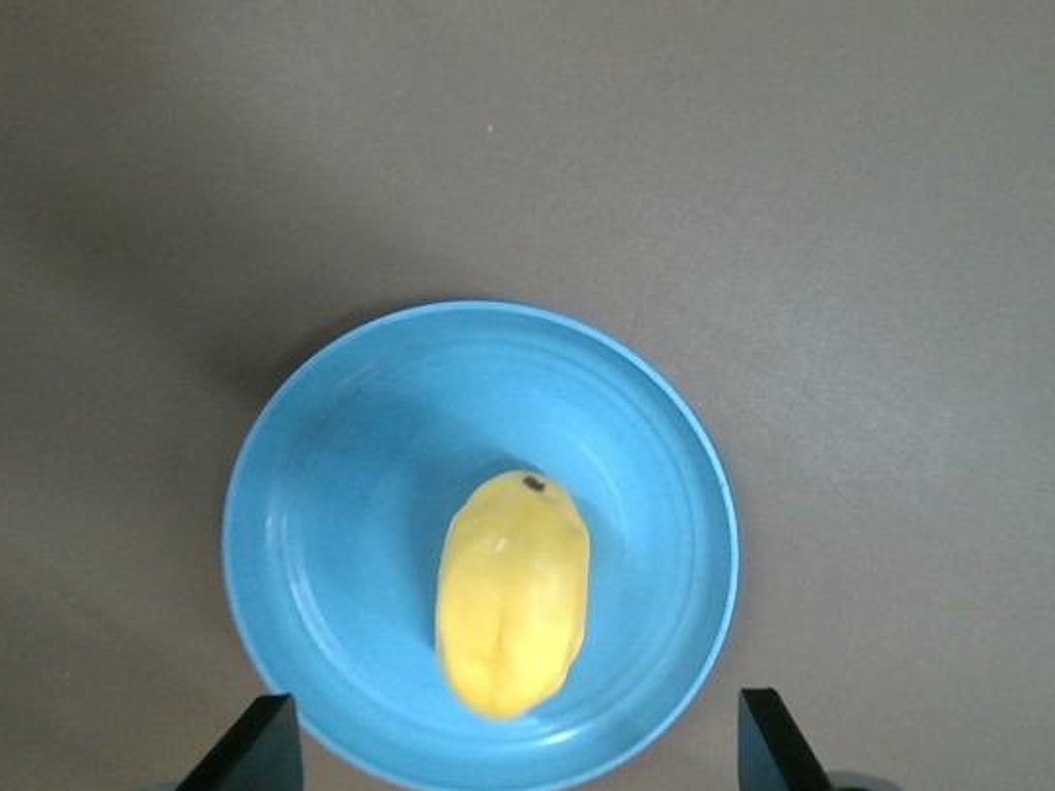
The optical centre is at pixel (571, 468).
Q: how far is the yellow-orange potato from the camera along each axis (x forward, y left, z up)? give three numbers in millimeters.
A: (244, 20, -41)
